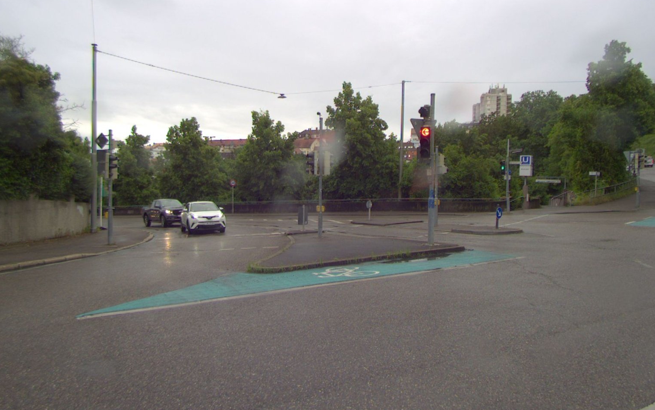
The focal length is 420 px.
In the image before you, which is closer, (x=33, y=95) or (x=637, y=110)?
(x=33, y=95)

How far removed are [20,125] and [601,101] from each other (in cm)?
3860

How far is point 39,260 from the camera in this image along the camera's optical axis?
9.96 meters

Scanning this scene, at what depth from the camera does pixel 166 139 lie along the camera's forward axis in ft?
140

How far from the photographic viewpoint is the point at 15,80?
12.1m

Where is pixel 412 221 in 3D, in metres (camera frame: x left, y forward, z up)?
(-3.82, 19.72, -0.73)

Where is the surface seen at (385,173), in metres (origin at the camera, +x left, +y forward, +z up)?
(-4.44, 33.20, 2.35)

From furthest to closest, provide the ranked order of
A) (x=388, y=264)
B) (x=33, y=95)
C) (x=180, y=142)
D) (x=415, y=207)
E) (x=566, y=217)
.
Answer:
(x=180, y=142)
(x=415, y=207)
(x=566, y=217)
(x=33, y=95)
(x=388, y=264)

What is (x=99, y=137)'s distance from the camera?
14.7 m

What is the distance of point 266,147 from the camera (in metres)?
40.7

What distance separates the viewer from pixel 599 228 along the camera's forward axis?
51.0ft

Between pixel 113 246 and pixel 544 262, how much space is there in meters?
12.4

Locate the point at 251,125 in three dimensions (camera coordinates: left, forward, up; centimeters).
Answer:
(715, 3938, 714)

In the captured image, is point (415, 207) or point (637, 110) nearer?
point (415, 207)

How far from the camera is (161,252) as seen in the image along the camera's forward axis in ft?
37.7

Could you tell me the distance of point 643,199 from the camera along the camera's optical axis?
2850 cm

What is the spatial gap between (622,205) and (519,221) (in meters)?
10.7

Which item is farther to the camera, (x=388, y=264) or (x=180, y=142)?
(x=180, y=142)

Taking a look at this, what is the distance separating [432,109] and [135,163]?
143 ft

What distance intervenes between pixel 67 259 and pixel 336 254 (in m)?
6.89

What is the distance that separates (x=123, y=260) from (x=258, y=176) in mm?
30016

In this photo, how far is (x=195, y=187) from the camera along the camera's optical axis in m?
44.0

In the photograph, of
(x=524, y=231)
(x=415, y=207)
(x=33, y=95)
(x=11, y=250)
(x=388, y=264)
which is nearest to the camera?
(x=388, y=264)
